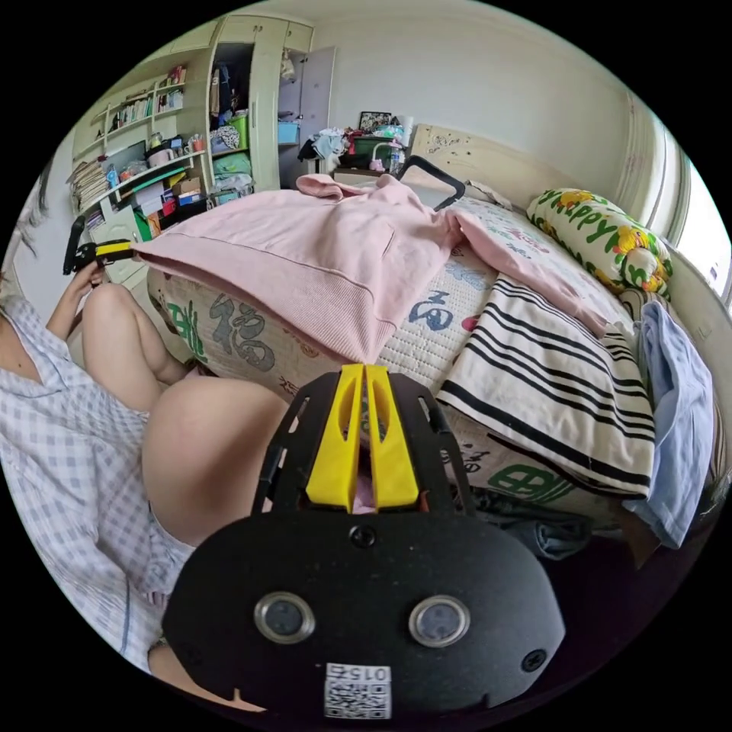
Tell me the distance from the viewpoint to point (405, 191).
542 mm from the camera.
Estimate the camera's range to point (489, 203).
The depth is 1177 mm.
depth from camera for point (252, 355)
I'd estimate 318 mm.
